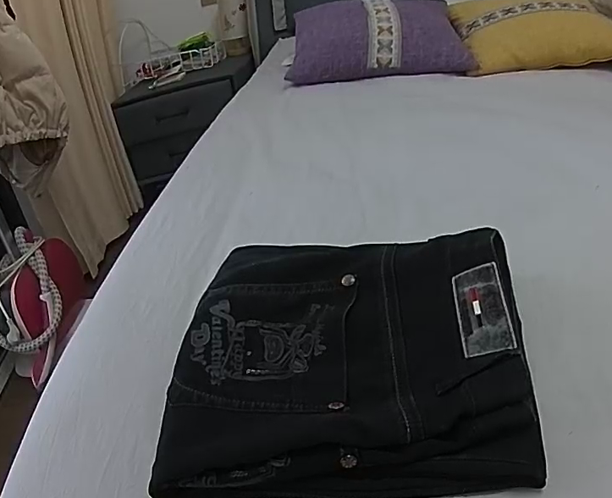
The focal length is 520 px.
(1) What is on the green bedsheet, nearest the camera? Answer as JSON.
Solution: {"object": "folded dark jeans", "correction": "the bedsheet is white, not green"}
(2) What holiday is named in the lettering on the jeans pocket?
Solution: Valentine's Day
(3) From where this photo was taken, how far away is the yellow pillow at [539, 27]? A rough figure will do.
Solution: Close to 1.3 meters.
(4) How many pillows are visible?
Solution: Two pillows
